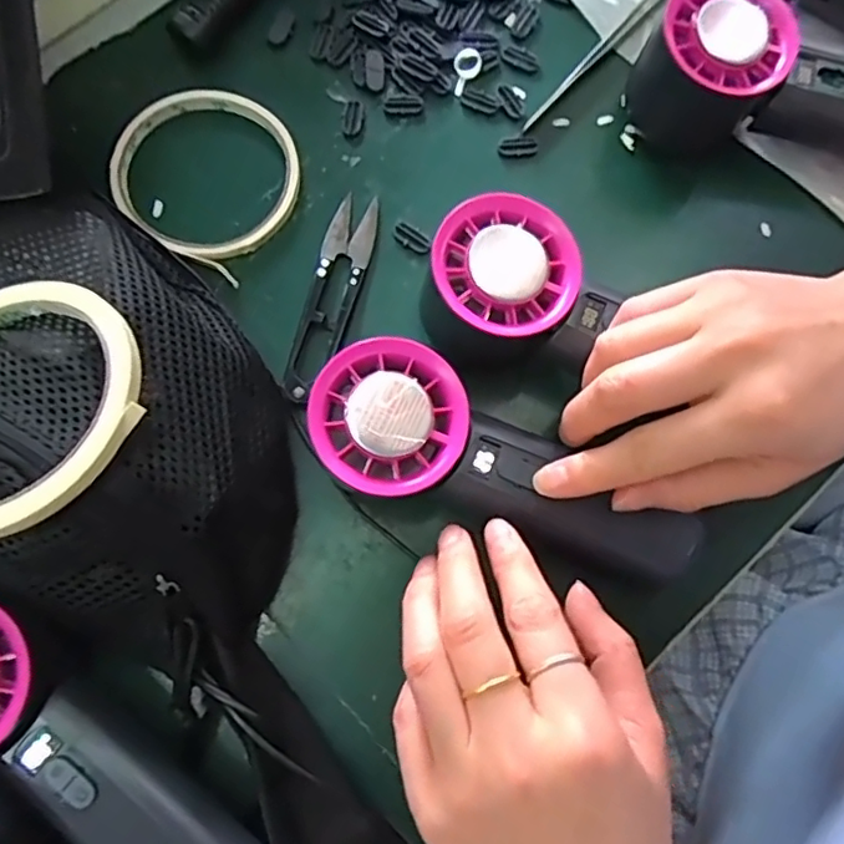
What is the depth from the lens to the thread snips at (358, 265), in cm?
31.1
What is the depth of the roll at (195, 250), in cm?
32.6
